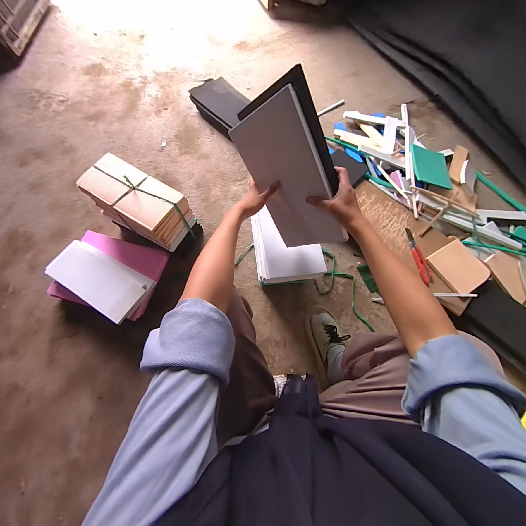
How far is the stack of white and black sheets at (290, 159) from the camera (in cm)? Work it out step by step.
Edges: (286, 72), (341, 242)
True size: about 36.3 cm
Apparent size = sqrt((341 - 286)^2 + (242 - 72)^2) = 179 px
Focal length: about 220 px
Distance = focal length * true size / apparent size = 220 * 36.3 / 179 = 44.6 cm
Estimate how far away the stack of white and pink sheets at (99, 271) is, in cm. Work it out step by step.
Edges: (47, 265), (146, 307)
True size: about 33.9 cm
Apparent size = sqrt((146 - 47)^2 + (307 - 265)^2) = 108 px
Distance = focal length * true size / apparent size = 220 * 33.9 / 108 = 69.1 cm
